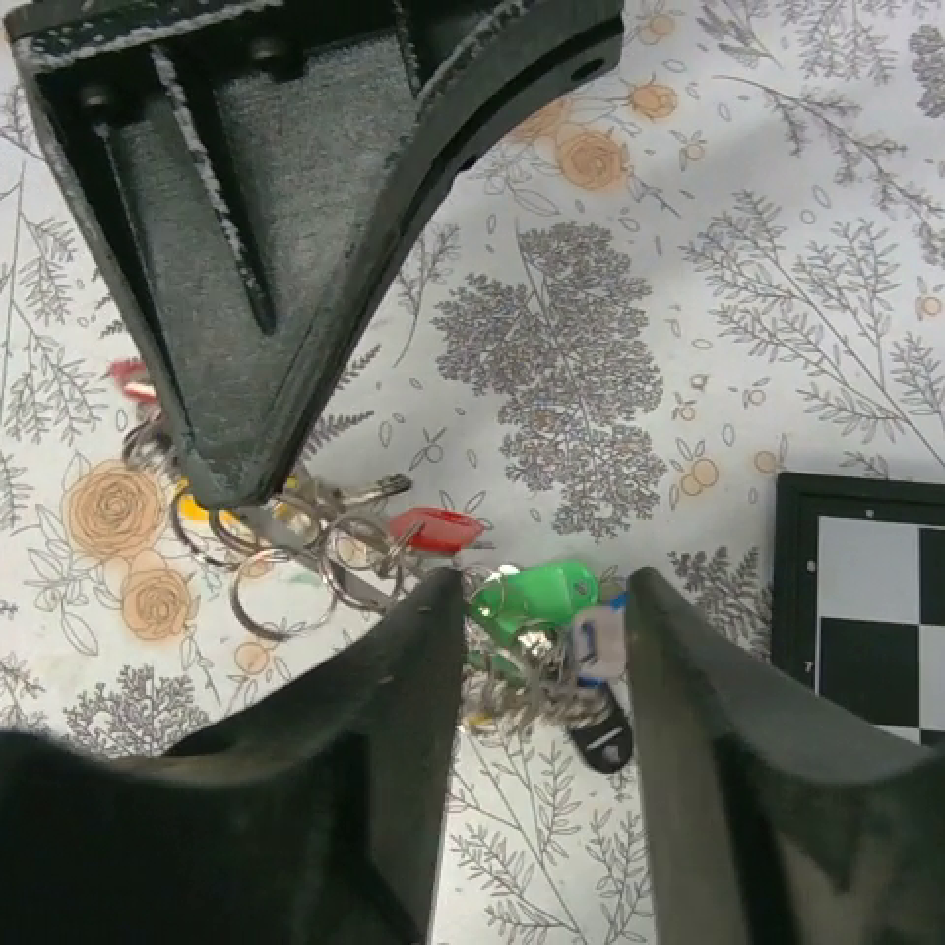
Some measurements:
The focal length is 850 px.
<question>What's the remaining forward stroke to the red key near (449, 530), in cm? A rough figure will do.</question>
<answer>11 centimeters</answer>
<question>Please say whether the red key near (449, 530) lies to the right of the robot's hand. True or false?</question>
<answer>False</answer>
